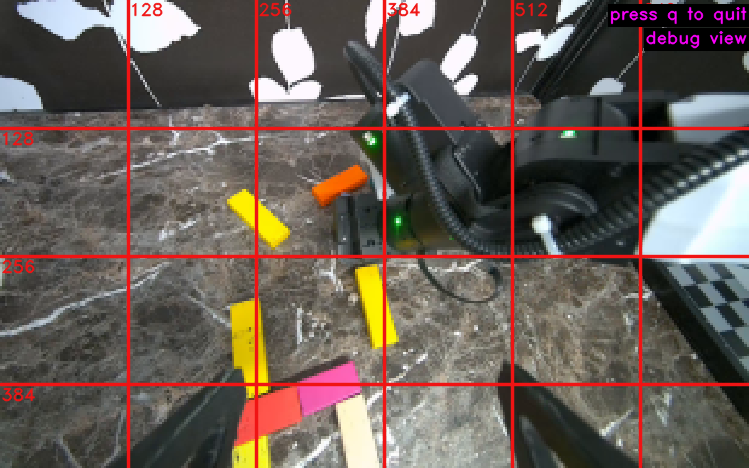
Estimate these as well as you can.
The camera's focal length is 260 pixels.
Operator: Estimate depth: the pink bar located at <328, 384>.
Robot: The distance between the lens and the pink bar located at <328, 384> is 0.265 m.
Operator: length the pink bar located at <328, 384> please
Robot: Lengthwise, the pink bar located at <328, 384> comes in at around 0.059 m.
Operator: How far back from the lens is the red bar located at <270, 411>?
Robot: The distance between the lens and the red bar located at <270, 411> is 0.245 m.
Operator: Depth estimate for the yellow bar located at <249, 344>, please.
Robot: Relative to the camera, the yellow bar located at <249, 344> sits at a depth of 0.270 m.
